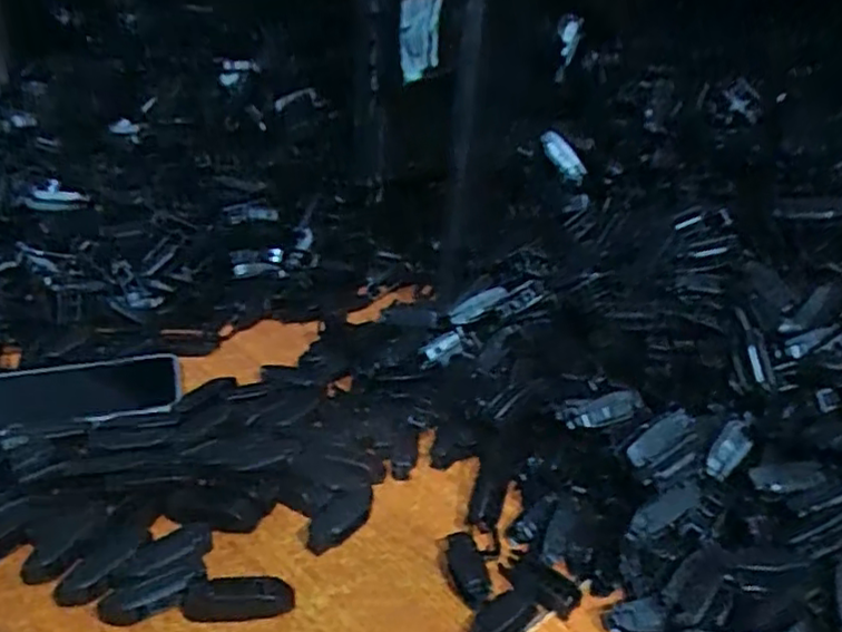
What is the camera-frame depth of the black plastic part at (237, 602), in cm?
38.8
